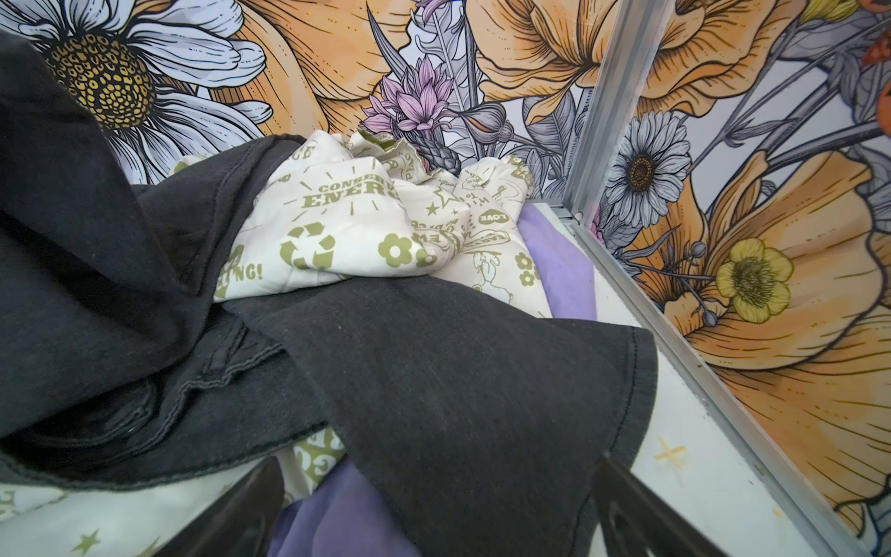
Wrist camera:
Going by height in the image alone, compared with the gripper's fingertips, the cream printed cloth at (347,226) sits higher.
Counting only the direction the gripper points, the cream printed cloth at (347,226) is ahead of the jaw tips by 3.9 in.
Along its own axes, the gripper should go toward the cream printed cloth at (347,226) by 1.8 in to the left and 1.7 in up.
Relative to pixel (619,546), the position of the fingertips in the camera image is higher.
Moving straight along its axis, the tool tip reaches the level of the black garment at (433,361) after 2.2 in.
